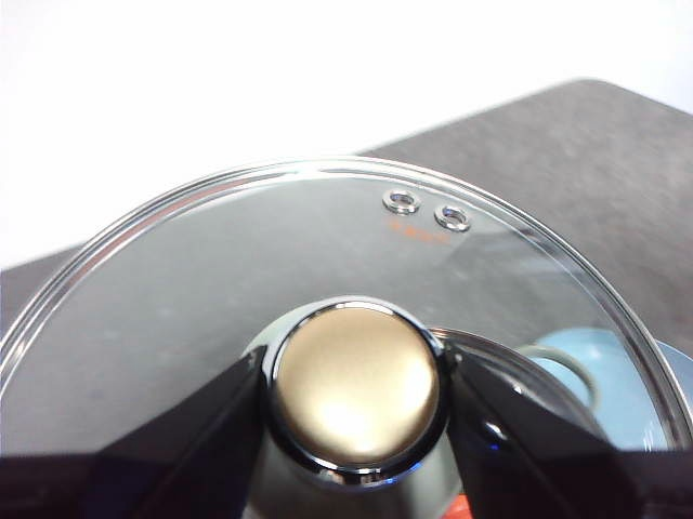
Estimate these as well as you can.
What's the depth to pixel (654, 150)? 33.5 inches
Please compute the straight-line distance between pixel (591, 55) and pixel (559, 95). 5.6 inches
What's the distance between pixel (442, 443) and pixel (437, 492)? 0.8 inches
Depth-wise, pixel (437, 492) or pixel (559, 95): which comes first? pixel (437, 492)
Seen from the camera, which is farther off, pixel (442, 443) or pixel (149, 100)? pixel (149, 100)
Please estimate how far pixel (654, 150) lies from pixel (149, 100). 31.9 inches
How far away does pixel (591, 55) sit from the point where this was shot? 42.7 inches
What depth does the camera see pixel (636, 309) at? 22.6 inches
